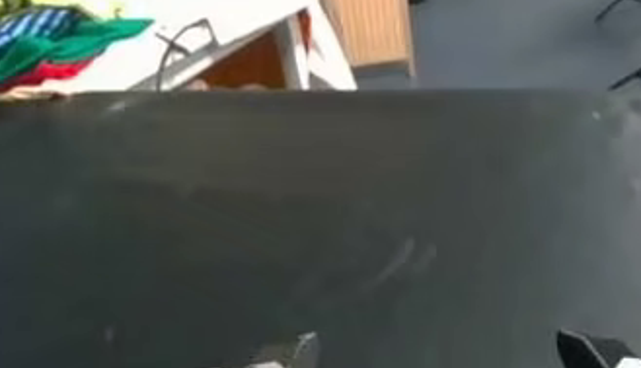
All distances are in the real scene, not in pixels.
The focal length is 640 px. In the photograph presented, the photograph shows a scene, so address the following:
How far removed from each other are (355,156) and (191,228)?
14.4cm

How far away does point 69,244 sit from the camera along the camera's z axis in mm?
525

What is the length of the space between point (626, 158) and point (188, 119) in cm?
44.6

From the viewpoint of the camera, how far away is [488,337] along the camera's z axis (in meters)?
0.33

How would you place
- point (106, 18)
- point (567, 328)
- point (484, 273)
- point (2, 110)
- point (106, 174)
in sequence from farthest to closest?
point (106, 18) > point (2, 110) > point (106, 174) > point (484, 273) > point (567, 328)

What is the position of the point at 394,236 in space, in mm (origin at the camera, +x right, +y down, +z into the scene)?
(51, 36, 429)

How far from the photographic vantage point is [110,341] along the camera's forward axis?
1.335 feet

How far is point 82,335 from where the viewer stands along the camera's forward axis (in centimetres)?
41.8

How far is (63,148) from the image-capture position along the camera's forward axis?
714 mm

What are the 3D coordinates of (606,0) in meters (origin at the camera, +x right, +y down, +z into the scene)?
(1.525, -0.977, 3.247)

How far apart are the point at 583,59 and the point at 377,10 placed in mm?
915

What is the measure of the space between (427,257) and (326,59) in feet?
3.30

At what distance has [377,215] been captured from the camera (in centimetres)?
45.6

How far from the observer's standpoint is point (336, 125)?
606 millimetres

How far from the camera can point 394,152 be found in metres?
0.53

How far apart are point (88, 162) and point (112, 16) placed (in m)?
0.41

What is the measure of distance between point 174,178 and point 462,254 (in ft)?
0.97

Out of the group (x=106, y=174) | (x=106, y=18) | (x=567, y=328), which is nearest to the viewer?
(x=567, y=328)

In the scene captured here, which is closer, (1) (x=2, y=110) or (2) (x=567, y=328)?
(2) (x=567, y=328)

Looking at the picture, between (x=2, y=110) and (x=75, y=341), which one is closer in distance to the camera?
(x=75, y=341)

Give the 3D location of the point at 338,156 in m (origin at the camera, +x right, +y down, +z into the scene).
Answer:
(0.017, -0.023, 0.549)

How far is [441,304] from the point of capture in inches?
14.17

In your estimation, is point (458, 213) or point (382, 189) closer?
point (458, 213)
